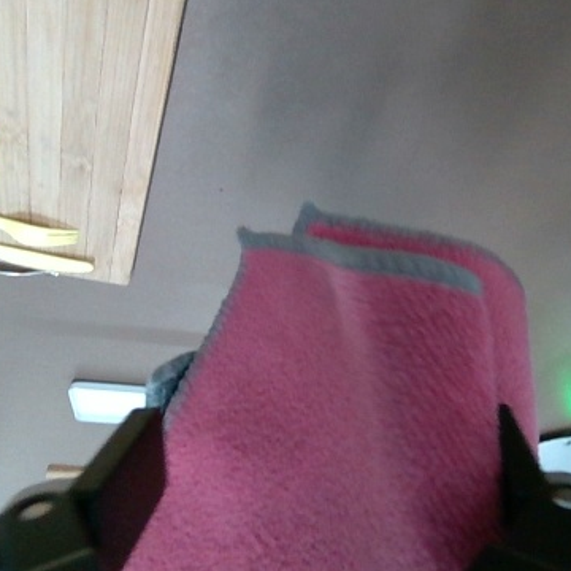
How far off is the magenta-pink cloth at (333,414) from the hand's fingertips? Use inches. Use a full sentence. The magenta-pink cloth at (333,414) lies roughly 1.0 inches from the fingertips.
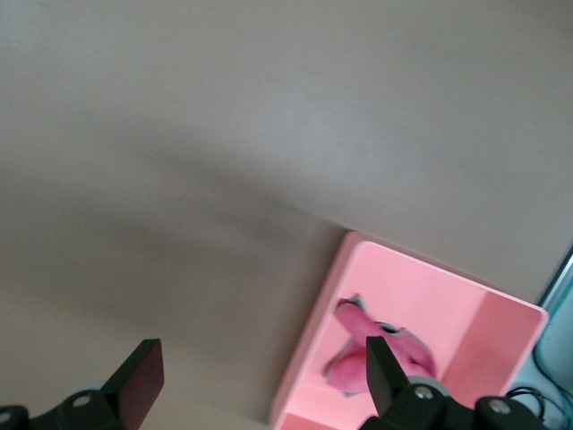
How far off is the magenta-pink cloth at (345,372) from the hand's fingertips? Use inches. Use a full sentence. The magenta-pink cloth lies roughly 14.1 inches from the fingertips.
